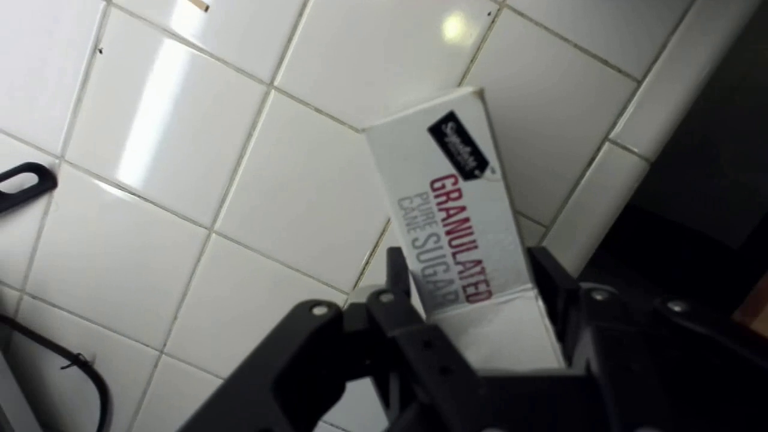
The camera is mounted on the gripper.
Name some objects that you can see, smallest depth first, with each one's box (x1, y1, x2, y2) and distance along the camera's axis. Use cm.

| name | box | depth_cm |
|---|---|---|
| black utensil handle | [0, 162, 58, 213] | 30.6 |
| black cable | [0, 314, 112, 432] | 33.6 |

